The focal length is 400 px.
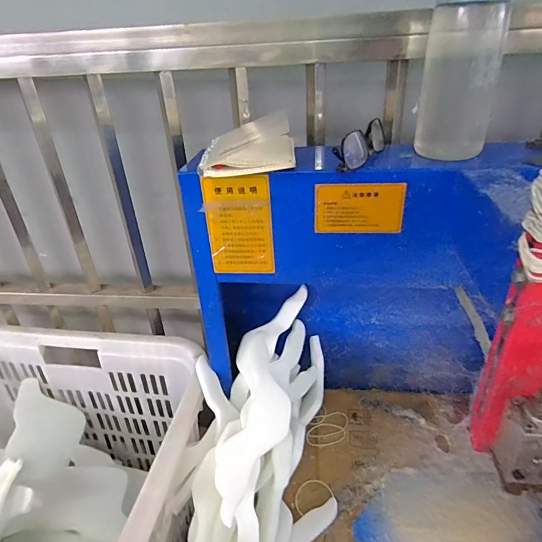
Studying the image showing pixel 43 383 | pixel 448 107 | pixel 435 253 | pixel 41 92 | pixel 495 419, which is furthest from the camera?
pixel 43 383

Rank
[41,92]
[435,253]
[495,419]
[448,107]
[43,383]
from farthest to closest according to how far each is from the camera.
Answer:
[43,383]
[41,92]
[435,253]
[448,107]
[495,419]

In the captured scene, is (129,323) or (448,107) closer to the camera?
(448,107)

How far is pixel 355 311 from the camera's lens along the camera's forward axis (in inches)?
25.87

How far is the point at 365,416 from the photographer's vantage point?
2.254 ft

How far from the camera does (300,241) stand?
48.7cm

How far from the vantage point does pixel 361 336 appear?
686mm

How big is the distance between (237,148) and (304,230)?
4.88 inches

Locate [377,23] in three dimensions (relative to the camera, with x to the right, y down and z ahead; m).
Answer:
(0.133, -0.308, 0.493)

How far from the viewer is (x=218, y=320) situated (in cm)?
56.7

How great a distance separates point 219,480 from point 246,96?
50.0 centimetres

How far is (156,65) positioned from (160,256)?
0.366 meters

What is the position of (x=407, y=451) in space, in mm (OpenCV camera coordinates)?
(217, 286, 630)

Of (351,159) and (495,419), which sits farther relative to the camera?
(351,159)

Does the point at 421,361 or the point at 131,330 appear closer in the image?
the point at 421,361

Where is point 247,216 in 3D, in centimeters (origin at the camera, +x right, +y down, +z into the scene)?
(-2.8, -6.5, 47.7)

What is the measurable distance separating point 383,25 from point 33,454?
0.913 meters

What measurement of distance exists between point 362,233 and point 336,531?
15.76 inches

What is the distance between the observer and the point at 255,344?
0.603m

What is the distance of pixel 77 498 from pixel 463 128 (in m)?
0.815

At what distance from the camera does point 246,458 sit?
51.0 cm

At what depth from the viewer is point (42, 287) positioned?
738 mm

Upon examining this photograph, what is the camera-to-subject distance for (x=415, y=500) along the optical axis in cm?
55.7
